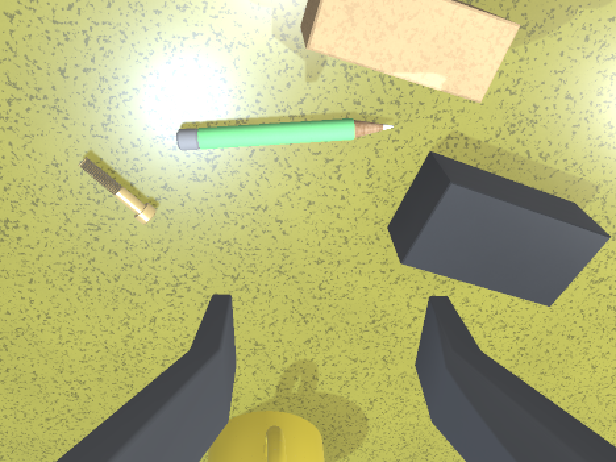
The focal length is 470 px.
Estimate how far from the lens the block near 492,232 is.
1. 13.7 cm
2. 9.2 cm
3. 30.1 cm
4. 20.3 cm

4

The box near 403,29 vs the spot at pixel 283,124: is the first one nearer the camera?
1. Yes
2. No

1

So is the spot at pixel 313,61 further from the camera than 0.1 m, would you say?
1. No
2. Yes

2

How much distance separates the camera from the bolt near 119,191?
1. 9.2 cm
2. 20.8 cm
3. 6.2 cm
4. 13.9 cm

2

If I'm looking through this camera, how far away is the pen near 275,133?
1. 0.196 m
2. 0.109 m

1

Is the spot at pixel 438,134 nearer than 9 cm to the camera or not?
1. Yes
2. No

2

